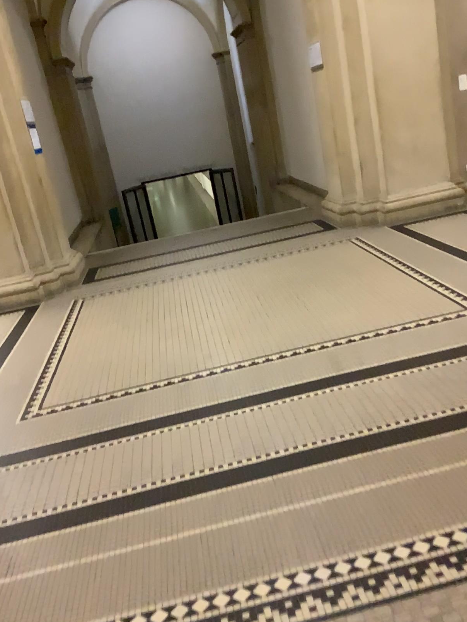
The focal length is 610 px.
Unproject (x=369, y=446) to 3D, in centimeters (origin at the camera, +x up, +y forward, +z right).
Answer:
(-54, 245, 54)

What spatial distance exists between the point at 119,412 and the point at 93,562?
3.75 ft

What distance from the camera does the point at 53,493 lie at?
2598mm

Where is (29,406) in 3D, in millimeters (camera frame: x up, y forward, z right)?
(-539, 3500, -1148)

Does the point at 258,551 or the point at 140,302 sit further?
the point at 140,302

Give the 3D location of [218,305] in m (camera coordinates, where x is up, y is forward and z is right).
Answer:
(0.04, 4.54, -0.11)

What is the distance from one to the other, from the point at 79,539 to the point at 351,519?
0.98 meters

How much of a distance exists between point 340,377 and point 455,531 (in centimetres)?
122

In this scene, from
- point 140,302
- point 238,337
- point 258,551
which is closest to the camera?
point 258,551

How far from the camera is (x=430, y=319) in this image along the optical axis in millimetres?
3527

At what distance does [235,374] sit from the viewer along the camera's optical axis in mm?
3374

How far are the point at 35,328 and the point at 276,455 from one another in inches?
116

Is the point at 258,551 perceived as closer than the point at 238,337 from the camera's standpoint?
Yes

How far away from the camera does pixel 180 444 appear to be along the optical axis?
2.77 meters

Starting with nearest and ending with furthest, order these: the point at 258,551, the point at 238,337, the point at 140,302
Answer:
the point at 258,551 < the point at 238,337 < the point at 140,302

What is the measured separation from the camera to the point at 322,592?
1.81 metres

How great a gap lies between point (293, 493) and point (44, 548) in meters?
0.92

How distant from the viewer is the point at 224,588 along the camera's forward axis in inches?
74.5

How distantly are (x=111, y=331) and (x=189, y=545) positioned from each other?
2.53 m

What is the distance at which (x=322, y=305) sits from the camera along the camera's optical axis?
412cm

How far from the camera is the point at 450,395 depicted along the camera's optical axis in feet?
8.91

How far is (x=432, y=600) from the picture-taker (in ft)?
5.60
